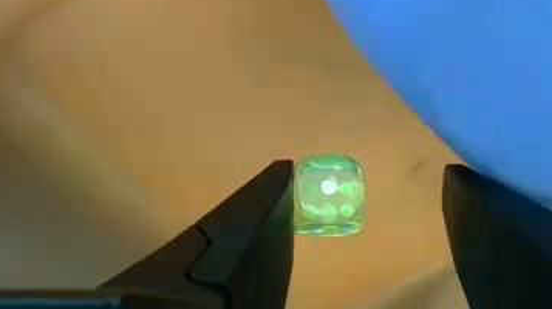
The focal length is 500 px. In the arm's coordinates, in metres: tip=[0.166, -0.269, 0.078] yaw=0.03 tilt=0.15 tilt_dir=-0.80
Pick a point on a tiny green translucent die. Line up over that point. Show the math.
Tiny green translucent die: pixel (330, 196)
Going straight down, the gripper lands at: (330, 59)
Error right in the image ≈ -0.008 m
Error up in the image ≈ -0.001 m
Image right, in the arm's axes = (cos(yaw), sin(yaw)) = (cos(0.03), sin(0.03)) = (1.000, 0.030)
Image up, in the arm's axes = (-sin(yaw), cos(yaw)) = (-0.030, 1.000)
Move = error right × image right + error up × image up = -0.008 × (1.000, 0.030) + (-0.001) × (-0.030, 1.000) = (-0.008, -0.001) m
Goal = tip + move = (0.166, -0.269) + (-0.008, -0.001) = (0.158, -0.270) m
Distance to move = √((-0.008)² + (-0.001)²) = 0.008 m
Lined up before moving (within 0.02 m)? 0.008 < 0.02, so yes
